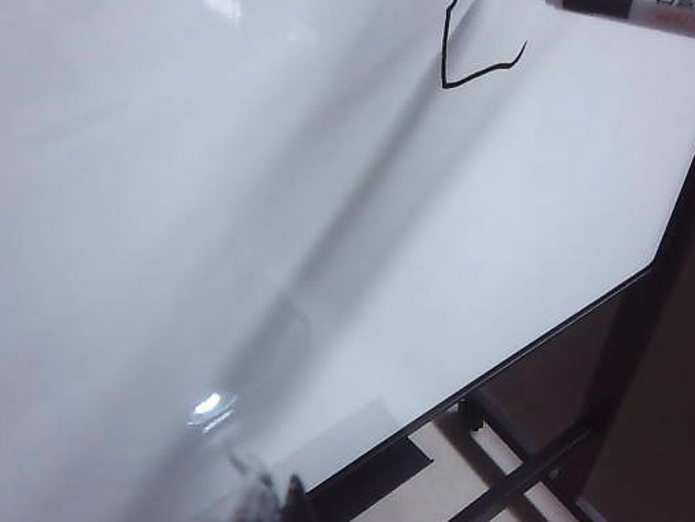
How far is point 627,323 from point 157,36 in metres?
0.689

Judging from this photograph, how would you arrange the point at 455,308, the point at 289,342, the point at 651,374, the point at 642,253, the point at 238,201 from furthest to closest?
1. the point at 651,374
2. the point at 642,253
3. the point at 455,308
4. the point at 289,342
5. the point at 238,201

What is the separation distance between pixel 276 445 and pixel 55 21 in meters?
0.311

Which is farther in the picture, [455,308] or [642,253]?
[642,253]

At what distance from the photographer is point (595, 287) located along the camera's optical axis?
0.595m

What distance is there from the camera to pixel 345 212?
331 millimetres

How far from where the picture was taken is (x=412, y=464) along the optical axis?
0.518 metres

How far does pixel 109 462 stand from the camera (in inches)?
13.20

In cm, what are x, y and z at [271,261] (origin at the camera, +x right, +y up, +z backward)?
(-3.9, 0.0, -31.9)

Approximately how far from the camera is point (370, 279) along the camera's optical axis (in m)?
0.380

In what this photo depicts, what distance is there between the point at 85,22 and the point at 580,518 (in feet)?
3.841

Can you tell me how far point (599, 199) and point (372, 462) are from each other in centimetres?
27.9

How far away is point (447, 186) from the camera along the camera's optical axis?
1.210 feet

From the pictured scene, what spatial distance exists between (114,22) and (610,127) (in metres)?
0.350

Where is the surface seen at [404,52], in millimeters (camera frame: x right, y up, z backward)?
(26, 97, -289)

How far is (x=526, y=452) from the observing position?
3.993 ft

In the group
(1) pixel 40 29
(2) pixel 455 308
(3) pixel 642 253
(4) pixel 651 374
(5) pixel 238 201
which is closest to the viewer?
(1) pixel 40 29

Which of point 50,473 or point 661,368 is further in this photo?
point 661,368

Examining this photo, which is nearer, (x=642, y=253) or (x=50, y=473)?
(x=50, y=473)

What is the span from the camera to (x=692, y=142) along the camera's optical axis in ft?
1.745

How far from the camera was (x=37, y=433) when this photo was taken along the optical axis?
293mm

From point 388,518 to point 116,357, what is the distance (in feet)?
3.396

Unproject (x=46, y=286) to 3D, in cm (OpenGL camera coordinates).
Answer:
(-12.1, -1.0, -25.0)
